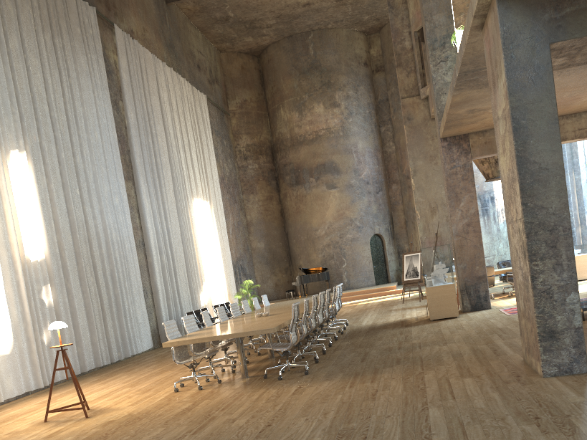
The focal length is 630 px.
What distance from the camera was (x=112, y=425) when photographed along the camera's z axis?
714 centimetres

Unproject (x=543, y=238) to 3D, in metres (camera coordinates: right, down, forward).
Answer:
(2.50, 0.19, 6.29)

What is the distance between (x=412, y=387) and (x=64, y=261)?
8569 mm

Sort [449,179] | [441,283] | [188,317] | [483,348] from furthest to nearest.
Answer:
[441,283] → [449,179] → [188,317] → [483,348]

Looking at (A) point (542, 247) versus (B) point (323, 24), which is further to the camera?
(B) point (323, 24)

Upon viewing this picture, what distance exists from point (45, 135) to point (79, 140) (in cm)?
142

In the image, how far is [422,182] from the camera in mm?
20966

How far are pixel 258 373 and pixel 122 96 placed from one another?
35.2ft

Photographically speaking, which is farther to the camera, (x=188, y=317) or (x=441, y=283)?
(x=441, y=283)

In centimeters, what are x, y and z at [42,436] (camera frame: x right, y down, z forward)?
(-292, 250, 710)

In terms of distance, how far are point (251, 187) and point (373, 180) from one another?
5495 mm

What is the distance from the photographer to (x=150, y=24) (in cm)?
2115

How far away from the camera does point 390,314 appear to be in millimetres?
16215

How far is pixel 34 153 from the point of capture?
12668mm

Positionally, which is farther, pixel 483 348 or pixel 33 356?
pixel 33 356

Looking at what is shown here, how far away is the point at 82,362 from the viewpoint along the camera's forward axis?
12662 millimetres

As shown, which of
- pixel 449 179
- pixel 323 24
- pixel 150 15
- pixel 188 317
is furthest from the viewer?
pixel 323 24

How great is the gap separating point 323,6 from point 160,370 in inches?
735

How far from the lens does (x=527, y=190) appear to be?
20.8 ft

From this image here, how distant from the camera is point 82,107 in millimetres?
15047

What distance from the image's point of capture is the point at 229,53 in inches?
1168

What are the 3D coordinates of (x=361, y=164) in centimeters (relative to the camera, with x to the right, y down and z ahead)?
(300, -239, 2835)

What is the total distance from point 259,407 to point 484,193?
2204 centimetres
